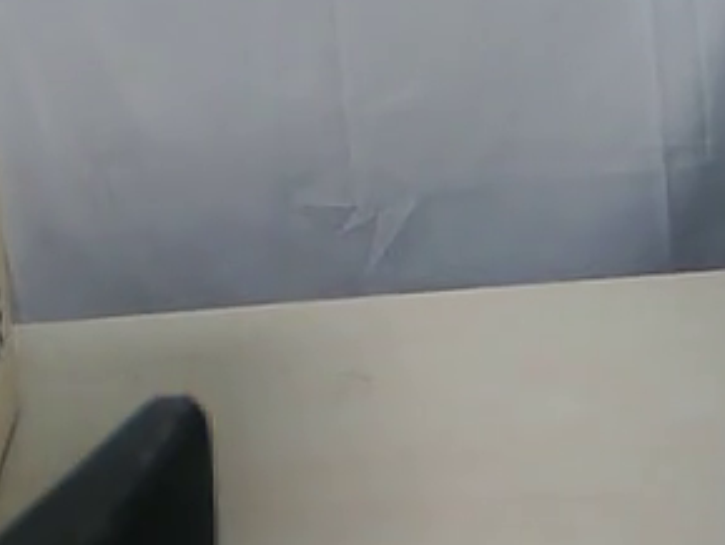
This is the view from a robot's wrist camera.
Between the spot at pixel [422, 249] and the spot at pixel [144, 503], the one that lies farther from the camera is the spot at pixel [422, 249].
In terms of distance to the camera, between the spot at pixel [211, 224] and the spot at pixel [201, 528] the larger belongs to the spot at pixel [211, 224].
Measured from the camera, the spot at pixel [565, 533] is 556 mm away.
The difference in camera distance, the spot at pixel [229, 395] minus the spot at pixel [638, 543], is 132 mm.
